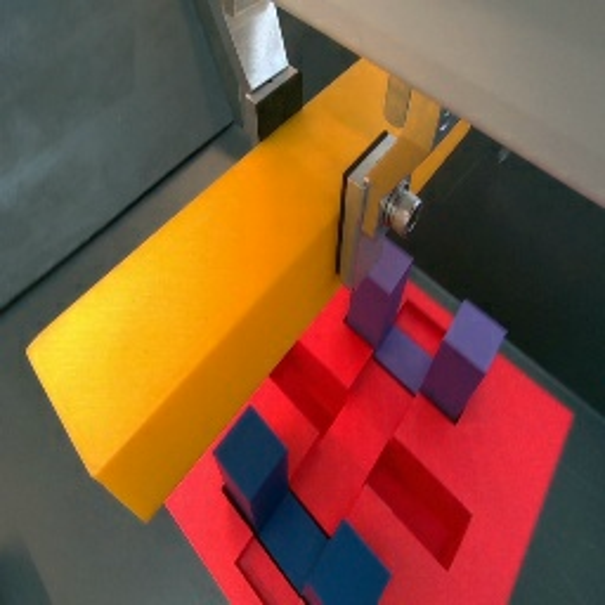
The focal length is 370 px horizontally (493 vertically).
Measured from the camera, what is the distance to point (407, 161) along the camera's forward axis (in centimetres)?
10.3

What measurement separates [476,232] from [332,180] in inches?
10.41

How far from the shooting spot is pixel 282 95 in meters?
0.128

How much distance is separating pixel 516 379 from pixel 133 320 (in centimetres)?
28.6

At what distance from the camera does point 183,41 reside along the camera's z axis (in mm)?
467

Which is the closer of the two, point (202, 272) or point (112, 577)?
point (202, 272)

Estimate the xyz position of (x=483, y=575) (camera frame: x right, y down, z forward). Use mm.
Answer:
(115, 126, 225)

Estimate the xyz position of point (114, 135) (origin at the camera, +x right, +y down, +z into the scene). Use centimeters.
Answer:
(-21.1, -14.6, 42.7)

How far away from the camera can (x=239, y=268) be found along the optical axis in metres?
0.103

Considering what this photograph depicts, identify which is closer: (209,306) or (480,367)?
(209,306)

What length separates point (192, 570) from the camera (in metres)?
0.275

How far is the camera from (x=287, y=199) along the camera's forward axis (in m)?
0.116

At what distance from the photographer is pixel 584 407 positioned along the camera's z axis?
331 mm

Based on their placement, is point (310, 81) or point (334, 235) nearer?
point (334, 235)

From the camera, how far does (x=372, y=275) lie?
0.848 ft

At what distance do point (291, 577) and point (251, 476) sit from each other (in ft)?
0.245

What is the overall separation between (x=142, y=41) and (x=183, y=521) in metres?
0.414

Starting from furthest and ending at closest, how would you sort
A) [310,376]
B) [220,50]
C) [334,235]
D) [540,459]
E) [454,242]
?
[220,50] > [454,242] > [310,376] > [540,459] > [334,235]

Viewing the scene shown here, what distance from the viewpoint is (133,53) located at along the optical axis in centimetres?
43.6

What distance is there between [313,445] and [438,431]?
9.1 centimetres

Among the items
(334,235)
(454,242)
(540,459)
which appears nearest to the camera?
(334,235)

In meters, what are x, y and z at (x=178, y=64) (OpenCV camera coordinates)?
(-0.149, -0.226, 0.465)

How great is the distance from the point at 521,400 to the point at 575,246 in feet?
0.330
